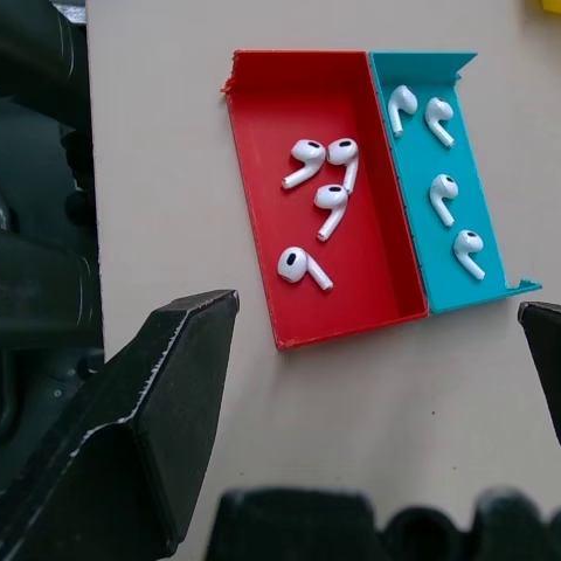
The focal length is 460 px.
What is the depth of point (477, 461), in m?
0.249
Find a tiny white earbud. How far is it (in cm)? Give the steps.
Pixel: (438, 111)
Opposite edges: (438, 98), (439, 139)
Size in pixels = sqrt((439 - 438)^2 + (139 - 98)^2) = 41 px
Actual size ≈ 2.3 cm
Distance = focal length * actual size / size in pixels = 460 * 2.3 / 41 = 25.8 cm
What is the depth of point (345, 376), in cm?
23.8
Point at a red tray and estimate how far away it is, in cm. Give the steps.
Pixel: (288, 96)
Opposite edges: (292, 51), (353, 334)
Size in pixels = sqrt((353 - 292)^2 + (334 - 51)^2) = 289 px
Actual size ≈ 14.7 cm
Distance = focal length * actual size / size in pixels = 460 * 14.7 / 289 = 23.4 cm
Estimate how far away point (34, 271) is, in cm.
36.8
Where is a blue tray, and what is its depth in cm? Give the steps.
Pixel: (430, 75)
Opposite edges: (425, 53), (485, 300)
Size in pixels = sqrt((485 - 425)^2 + (300 - 53)^2) = 254 px
Actual size ≈ 14.6 cm
Distance = focal length * actual size / size in pixels = 460 * 14.6 / 254 = 26.4 cm
